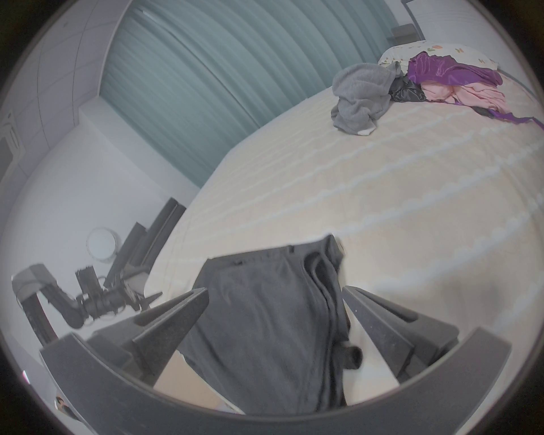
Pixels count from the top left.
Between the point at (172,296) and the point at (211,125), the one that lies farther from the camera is the point at (211,125).
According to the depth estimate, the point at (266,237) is 26 cm from the camera.
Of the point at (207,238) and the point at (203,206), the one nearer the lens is the point at (207,238).
